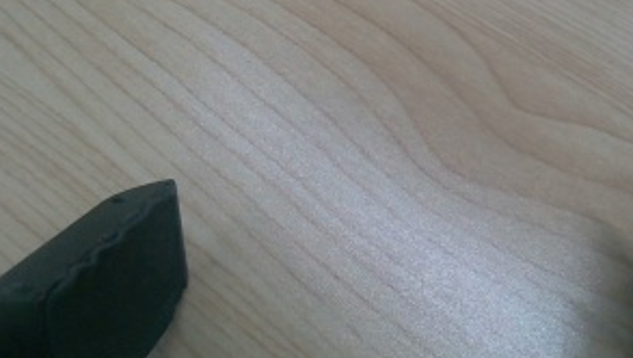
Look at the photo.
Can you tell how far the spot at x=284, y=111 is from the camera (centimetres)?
11.7 centimeters.

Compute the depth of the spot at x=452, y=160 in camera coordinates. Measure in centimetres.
10.7 centimeters.

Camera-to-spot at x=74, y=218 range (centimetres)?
11.0 centimeters.

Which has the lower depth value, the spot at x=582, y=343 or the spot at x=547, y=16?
The spot at x=582, y=343.

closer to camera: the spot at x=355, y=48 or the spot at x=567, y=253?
The spot at x=567, y=253.

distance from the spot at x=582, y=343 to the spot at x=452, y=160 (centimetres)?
4.6 centimeters.

